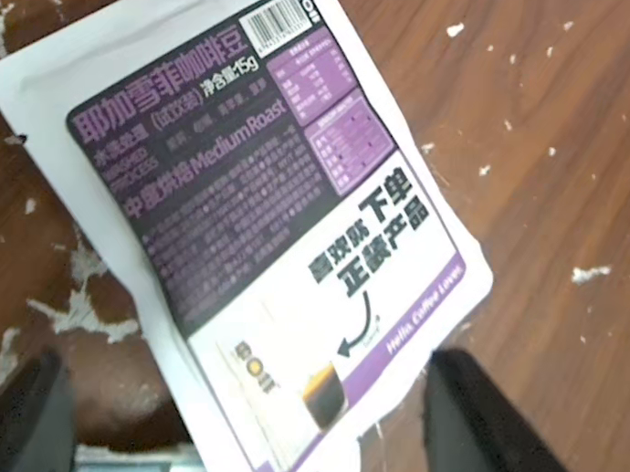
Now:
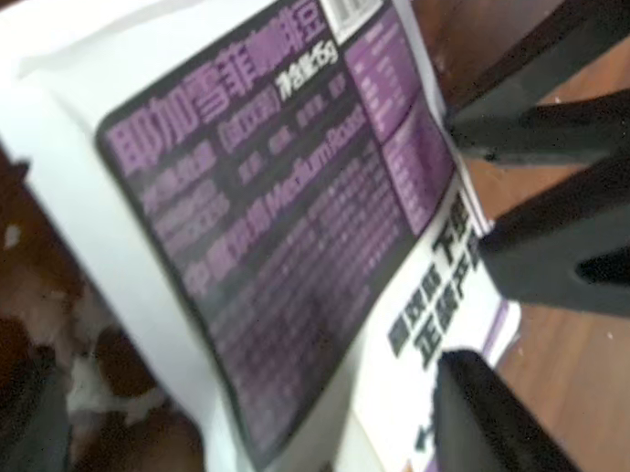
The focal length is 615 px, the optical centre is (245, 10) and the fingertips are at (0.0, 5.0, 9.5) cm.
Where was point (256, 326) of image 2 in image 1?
[179, 241]
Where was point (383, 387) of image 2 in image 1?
[302, 300]
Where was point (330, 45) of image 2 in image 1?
[252, 59]
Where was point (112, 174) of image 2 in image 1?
[77, 144]
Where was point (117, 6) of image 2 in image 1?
[84, 44]
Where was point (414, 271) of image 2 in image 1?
[339, 222]
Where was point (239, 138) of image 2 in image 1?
[168, 122]
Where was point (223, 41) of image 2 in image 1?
[157, 61]
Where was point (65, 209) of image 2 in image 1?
[49, 167]
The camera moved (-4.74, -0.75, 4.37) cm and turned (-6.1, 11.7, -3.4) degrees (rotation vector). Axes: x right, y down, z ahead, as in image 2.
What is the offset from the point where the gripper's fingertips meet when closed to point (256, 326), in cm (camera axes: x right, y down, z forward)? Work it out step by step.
Match in image 1: (179, 241)
Lens distortion: small
Without the rotation = (179, 241) rotated by (6.1, -11.7, 3.4) degrees = (40, 169)
Parallax in x = 40 - 256 = -216 px
Pixels from centre = 40 - 245 = -205 px
Depth = (focal length · move right - pixels from centre · move ahead) / parallax = (615 · (-4.74) - (-205) · 4.37) / (-216) = (-2915.1 - (-895.85)) / (-216) = -2019.25 / (-216) = 9.3 cm
Right of the camera ≈ 0.2 cm
Down from the camera ≈ 4.5 cm
Offset = (right, down, depth) - fingertips = (0.2, 4.5, 9.3) - (0.0, 5.0, 9.5) = (0.2, -0.5, -0.2) cm
Is that point where the fingertips would close? yes
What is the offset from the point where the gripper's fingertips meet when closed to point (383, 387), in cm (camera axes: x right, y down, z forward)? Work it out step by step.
Match in image 1: (302, 300)
Lens distortion: small
Without the rotation = (302, 300) rotated by (6.1, -11.7, 3.4) degrees = (161, 224)
Parallax in x = 161 - 383 = -222 px
Pixels from centre = 161 - 245 = -84 px
Depth = (focal length · move right - pixels from centre · move ahead) / parallax = (615 · (-4.74) - (-84) · 4.37) / (-222) = (-2915.1 - (-367.08)) / (-222) = -2548.02 / (-222) = 11.5 cm
Right of the camera ≈ 2.6 cm
Down from the camera ≈ 6.6 cm
Offset = (right, down, depth) - fingertips = (2.6, 6.6, 11.5) - (0.0, 5.0, 9.5) = (2.6, 1.6, 2.0) cm
Is that point where the fingertips would close? no
